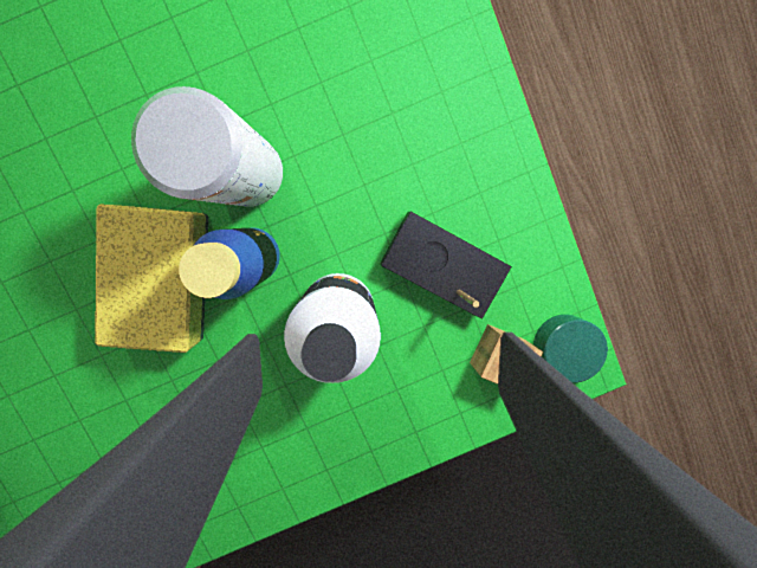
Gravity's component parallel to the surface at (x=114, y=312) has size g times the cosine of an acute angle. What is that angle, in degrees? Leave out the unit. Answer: 90
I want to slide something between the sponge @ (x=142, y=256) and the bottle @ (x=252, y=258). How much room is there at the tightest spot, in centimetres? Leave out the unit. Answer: 1.3
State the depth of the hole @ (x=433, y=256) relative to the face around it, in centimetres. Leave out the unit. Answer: 0.3
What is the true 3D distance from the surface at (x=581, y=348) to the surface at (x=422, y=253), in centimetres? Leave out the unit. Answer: 14.6
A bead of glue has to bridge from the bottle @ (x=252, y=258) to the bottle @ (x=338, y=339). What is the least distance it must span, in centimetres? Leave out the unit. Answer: 2.9
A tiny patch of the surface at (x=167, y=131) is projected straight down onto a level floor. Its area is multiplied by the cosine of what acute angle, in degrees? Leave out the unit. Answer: 0
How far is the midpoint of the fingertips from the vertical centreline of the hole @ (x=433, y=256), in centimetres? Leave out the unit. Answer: 5.3
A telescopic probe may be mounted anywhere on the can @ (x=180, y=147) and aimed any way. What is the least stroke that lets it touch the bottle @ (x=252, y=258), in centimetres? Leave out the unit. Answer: 1.6
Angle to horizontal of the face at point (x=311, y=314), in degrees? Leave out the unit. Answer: 56
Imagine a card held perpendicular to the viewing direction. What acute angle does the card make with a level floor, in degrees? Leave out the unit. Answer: 8
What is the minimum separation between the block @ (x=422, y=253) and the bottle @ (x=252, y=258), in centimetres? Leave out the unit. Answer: 7.9
